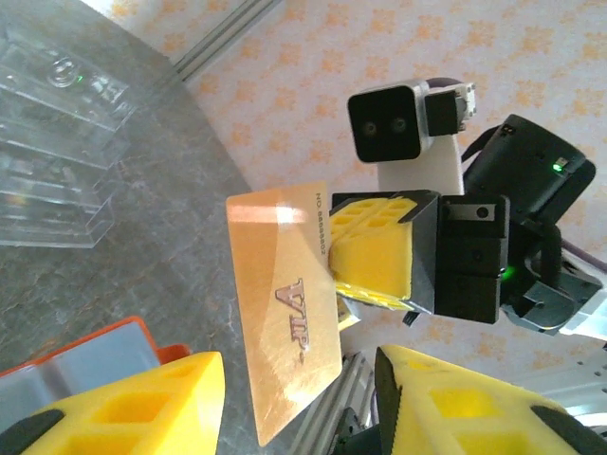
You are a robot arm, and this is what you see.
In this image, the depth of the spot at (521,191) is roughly 0.25 meters.
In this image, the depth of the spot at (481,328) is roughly 0.69 meters.
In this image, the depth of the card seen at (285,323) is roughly 0.13 meters.
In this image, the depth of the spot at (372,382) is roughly 0.71 meters.
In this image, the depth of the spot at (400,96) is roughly 0.20 meters.
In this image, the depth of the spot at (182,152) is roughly 0.58 meters.
